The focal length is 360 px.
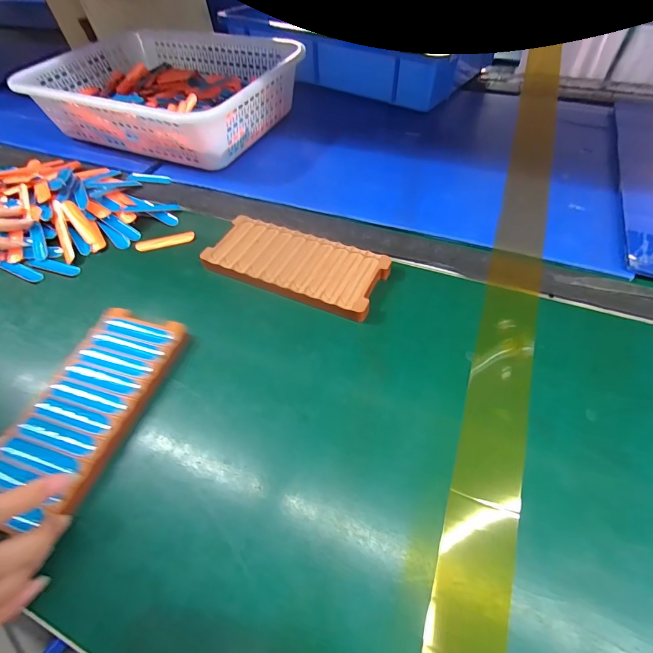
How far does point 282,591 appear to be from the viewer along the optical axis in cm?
20.0

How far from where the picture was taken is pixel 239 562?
8.30 inches

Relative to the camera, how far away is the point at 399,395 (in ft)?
0.88

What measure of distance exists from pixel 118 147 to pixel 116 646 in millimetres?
569

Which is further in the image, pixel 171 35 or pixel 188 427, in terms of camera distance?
pixel 171 35

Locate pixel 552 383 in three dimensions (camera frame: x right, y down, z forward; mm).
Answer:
(168, 43, 267)

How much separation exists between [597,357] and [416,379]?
0.467 ft

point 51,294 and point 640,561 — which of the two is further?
point 51,294

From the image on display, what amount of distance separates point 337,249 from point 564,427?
0.24 meters

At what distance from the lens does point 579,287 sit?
324mm

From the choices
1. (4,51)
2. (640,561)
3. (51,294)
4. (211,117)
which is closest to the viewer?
(640,561)

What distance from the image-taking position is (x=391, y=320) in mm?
312

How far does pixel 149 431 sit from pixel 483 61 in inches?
30.62

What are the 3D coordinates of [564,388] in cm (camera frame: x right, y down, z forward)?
(17.6, 4.6, 26.5)

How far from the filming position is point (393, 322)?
31.0 centimetres

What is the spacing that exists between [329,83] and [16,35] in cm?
103.5

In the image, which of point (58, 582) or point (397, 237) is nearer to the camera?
point (58, 582)

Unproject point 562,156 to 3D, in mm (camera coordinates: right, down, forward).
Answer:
(296, -213, 453)

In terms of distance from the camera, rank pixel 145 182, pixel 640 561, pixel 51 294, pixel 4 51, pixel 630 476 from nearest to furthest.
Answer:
pixel 640 561, pixel 630 476, pixel 51 294, pixel 145 182, pixel 4 51

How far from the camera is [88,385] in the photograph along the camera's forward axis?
0.30m

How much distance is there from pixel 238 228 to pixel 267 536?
0.29 m

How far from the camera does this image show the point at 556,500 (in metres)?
0.22

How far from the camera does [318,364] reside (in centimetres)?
28.8
